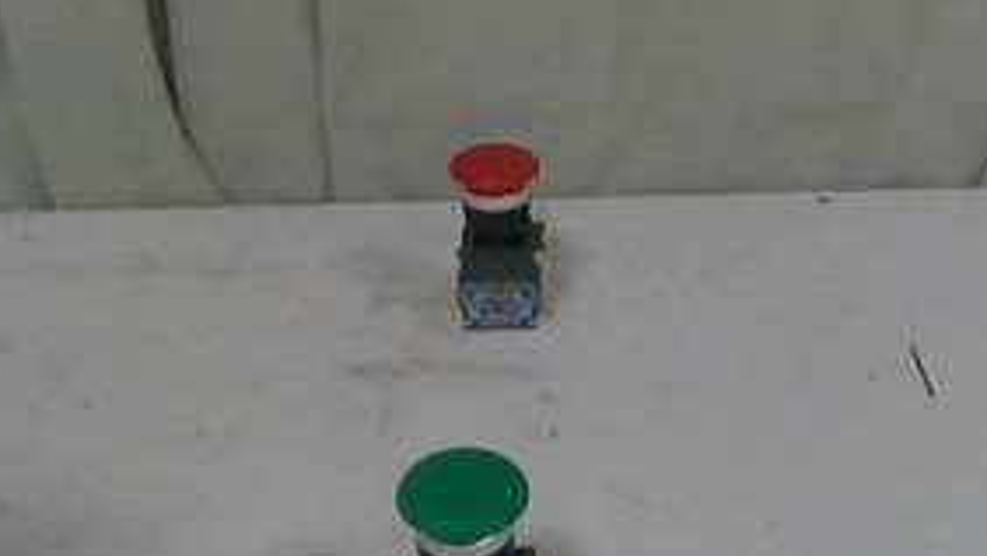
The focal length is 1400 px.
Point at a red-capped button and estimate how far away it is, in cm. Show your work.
Position in the image: (495, 173)
Edges: (449, 171), (537, 171)
Span in pixels = 537 - 449 = 88 px
Actual span ≈ 3.6 cm
Distance from the camera = focal length * actual span / span in pixels = 1400 * 3.6 / 88 = 57.3 cm
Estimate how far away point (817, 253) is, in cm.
66.6
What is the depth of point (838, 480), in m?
0.522
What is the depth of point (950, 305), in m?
0.626
